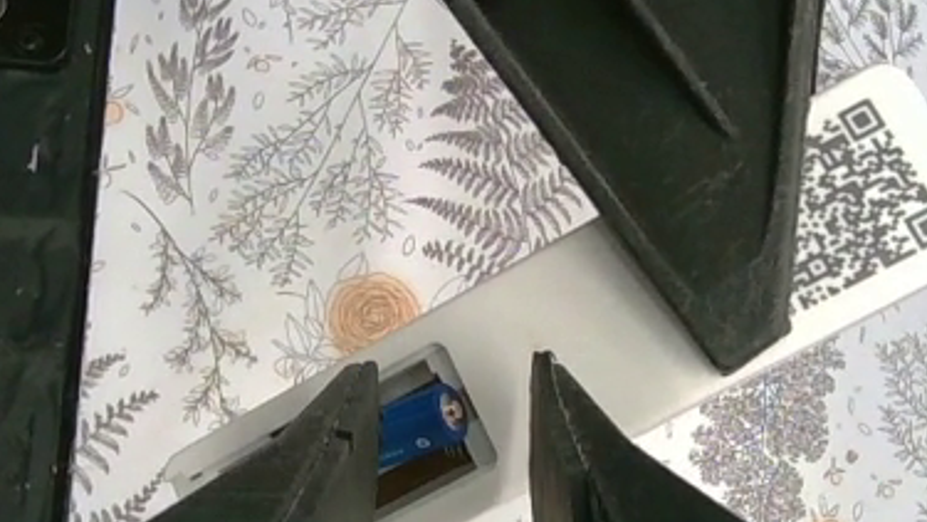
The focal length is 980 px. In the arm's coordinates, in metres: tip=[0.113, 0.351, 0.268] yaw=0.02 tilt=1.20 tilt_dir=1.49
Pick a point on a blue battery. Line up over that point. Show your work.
Blue battery: at (421, 421)
Where the gripper would land: (432, 398)
Offset right in the image ≈ -0.001 m
Offset up in the image ≈ -0.003 m
Image right, in the arm's axes = (cos(yaw), sin(yaw)) = (cos(0.02), sin(0.02)) = (1.000, 0.020)
Image up, in the arm's axes = (-sin(yaw), cos(yaw)) = (-0.020, 1.000)
Move = offset right × image right + offset up × image up = -0.001 × (1.000, 0.020) + (-0.003) × (-0.020, 1.000) = (-0.001, -0.003) m
New position = tip + move = (0.113, 0.351) + (-0.001, -0.003) = (0.112, 0.348) m
Distance to move = √((-0.001)² + (-0.003)²) = 0.003 m
Lined up before moving (within 0.02 m)? 0.003 < 0.02, so yes
